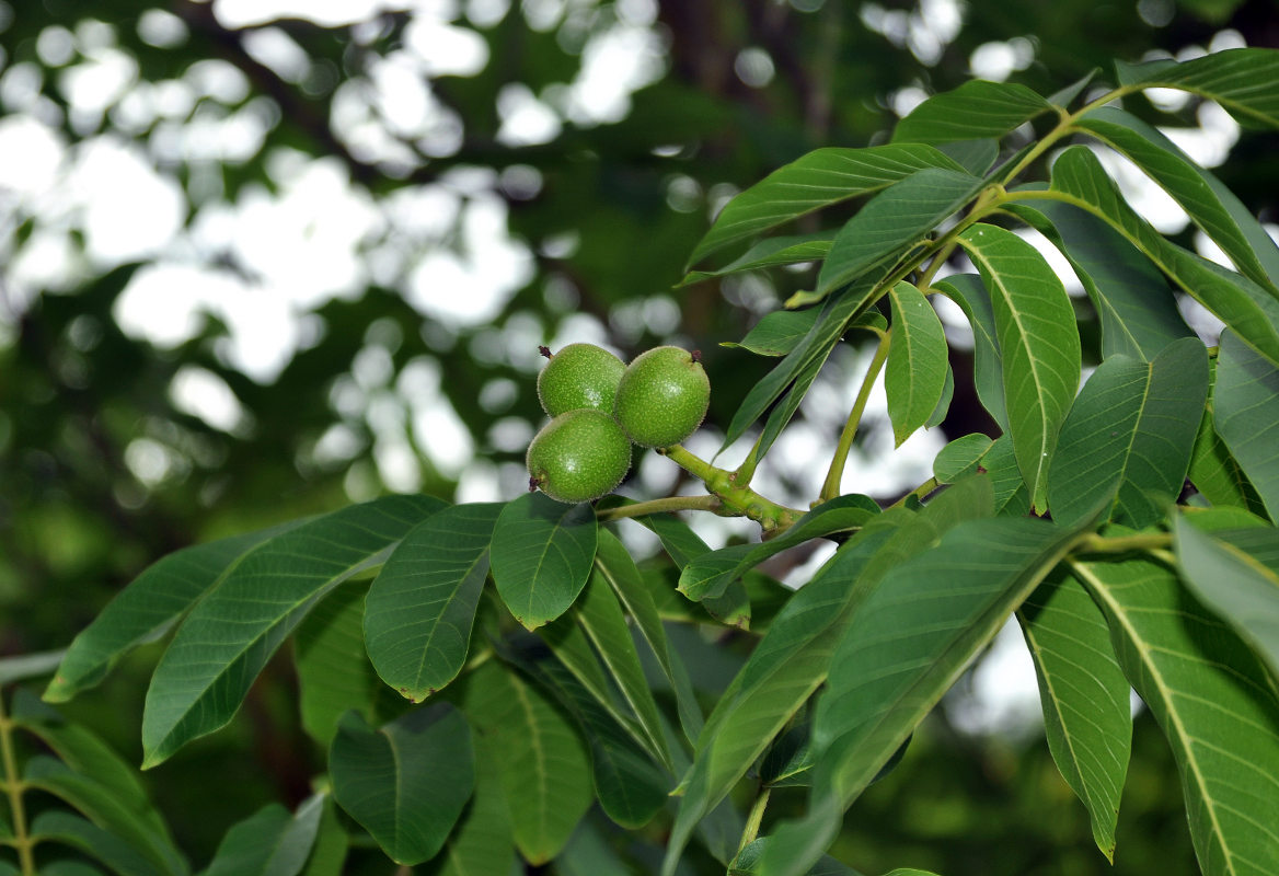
What would the cluster of three walnuts at pixel [610, 414] measure tip to tip?
a: 3.7 cm
b: 8.0 cm
c: 1.7 cm
b
how wide the green walnut fruit at pixel [578, 457] is?
a: 3.6 cm
b: 7.3 cm
c: 14.9 cm
d: 1.8 cm
a
Estimate how far from the lens the cluster of three walnuts at pixel [610, 414] is.
a: 66.4 cm
b: 15.1 cm
c: 31.7 cm
a
Estimate the camera's range to the green stem at pixel [853, 422].
a: 91.2 cm
b: 61.8 cm
c: 134.6 cm
b
